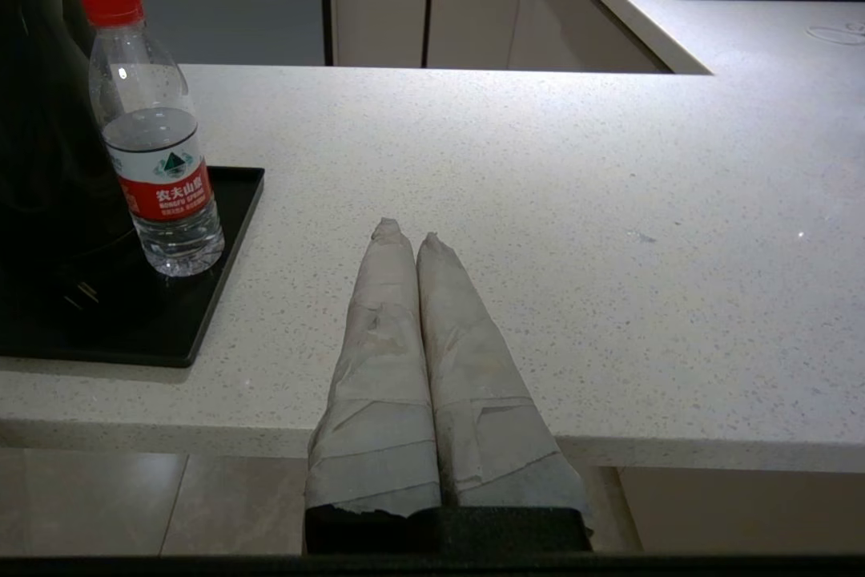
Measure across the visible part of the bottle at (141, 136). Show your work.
Physical size ≈ 6.3 cm
Edges: (105, 147), (196, 120)
Size in pixels = √((196 − 105)² + (147 − 120)²) = 95 px
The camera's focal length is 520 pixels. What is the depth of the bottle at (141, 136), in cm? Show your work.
Depth = focal length × physical size ÷ size in pixels = 520 × 6.3 ÷ 95 = 34.5 cm
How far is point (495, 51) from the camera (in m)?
1.77
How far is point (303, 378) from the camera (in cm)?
36.2
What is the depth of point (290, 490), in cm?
111.8
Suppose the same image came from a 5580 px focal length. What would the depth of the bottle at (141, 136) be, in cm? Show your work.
Depth = focal length × physical size ÷ size in pixels = 5580 × 6.3 ÷ 95 = 370.0 cm
